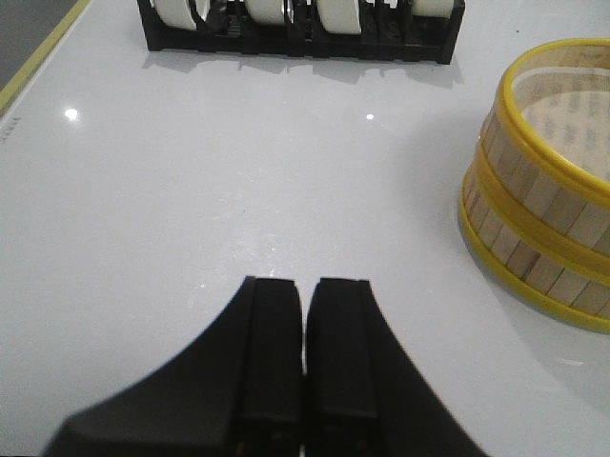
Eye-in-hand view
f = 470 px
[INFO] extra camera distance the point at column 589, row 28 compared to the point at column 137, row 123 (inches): 7.2
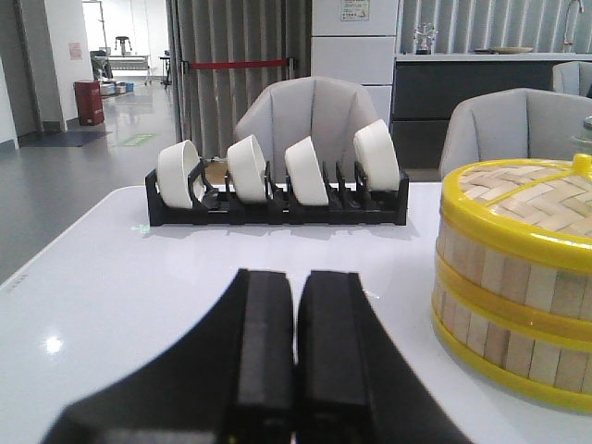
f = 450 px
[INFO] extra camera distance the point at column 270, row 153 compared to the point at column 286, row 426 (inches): 58.8
